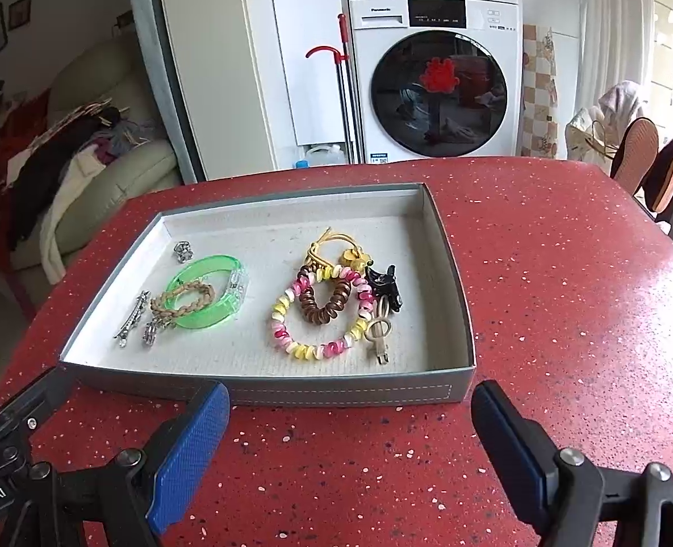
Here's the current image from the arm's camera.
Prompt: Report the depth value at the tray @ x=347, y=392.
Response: 17.8cm

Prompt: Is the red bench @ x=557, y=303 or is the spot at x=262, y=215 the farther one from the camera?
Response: the spot at x=262, y=215

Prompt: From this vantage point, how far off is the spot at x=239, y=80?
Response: 88.7cm

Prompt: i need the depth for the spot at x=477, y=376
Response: 19.7cm

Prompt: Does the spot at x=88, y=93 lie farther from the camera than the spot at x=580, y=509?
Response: yep

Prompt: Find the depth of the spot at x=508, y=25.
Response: 86.9cm

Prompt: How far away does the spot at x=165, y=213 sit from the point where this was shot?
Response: 35.8cm

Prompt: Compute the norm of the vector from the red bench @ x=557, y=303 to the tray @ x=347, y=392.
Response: 17.8cm

